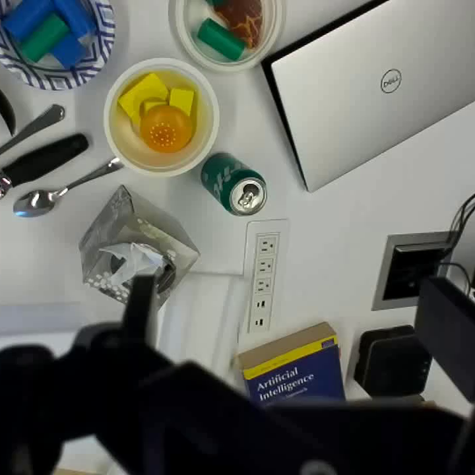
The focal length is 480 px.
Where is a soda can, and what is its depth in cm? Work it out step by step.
Pixel: (230, 183)
Endpoints: (220, 204), (246, 165)
Size in pixels = √((246 - 220)² + (204 - 165)²) = 47 px
Actual size ≈ 6.2 cm
Distance = focal length × actual size / size in pixels = 480 × 6.2 / 47 = 63.3 cm
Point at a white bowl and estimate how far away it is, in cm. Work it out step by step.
Pixel: (159, 162)
Endpoints: (161, 58), (161, 175)
Size in pixels = 175 - 58 = 117 px
Actual size ≈ 15.0 cm
Distance = focal length × actual size / size in pixels = 480 × 15.0 / 117 = 61.5 cm
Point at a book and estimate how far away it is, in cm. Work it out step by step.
Pixel: (297, 377)
Endpoints: (240, 371), (340, 359)
Size in pixels = √((340 - 240)² + (371 - 359)²) = 101 px
Actual size ≈ 19.4 cm
Distance = focal length × actual size / size in pixels = 480 × 19.4 / 101 = 92.2 cm
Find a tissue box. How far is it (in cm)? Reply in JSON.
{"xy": [129, 231], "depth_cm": 66.4}
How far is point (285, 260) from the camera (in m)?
0.85
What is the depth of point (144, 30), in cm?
63.6
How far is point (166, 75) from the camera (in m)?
0.63
